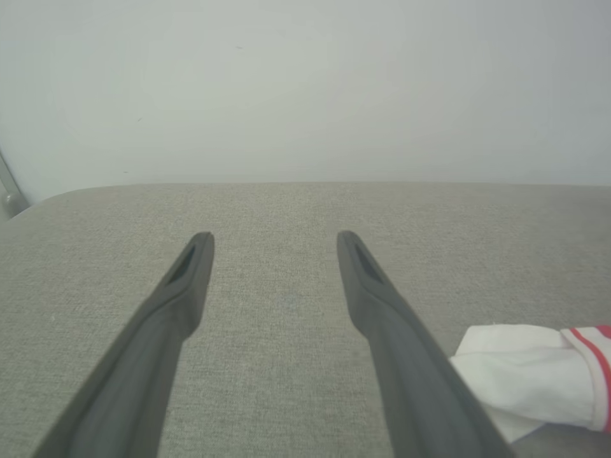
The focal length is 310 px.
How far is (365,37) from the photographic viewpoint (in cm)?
50.9

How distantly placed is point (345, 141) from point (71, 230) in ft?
1.546

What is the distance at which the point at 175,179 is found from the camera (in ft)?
2.148

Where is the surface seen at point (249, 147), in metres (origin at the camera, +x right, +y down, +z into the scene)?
(-0.111, -0.164, 0.612)

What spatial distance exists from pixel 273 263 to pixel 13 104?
0.679m

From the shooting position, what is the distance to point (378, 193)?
0.411 m

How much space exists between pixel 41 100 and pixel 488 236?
784 mm

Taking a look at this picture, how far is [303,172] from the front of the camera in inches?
25.24

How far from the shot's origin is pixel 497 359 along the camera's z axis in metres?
0.176

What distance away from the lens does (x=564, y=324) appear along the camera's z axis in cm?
23.2

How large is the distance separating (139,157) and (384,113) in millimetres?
501

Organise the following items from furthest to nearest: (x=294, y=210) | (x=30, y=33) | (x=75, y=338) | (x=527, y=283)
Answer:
(x=30, y=33)
(x=294, y=210)
(x=527, y=283)
(x=75, y=338)

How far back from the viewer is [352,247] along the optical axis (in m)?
0.097

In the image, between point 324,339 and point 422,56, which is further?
point 422,56

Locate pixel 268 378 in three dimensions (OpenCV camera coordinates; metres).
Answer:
(-0.023, 0.094, 0.196)

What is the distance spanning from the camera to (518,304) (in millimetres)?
246

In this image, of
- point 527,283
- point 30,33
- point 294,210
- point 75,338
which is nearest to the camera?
point 75,338

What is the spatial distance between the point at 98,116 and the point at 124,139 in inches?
2.42

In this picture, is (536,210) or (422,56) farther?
(422,56)

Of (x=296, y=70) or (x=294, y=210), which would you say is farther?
(x=296, y=70)

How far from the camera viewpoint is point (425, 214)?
358 mm

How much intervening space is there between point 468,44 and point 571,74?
20.1cm

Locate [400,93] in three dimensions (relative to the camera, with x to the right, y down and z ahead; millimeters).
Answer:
(171, -245, 558)
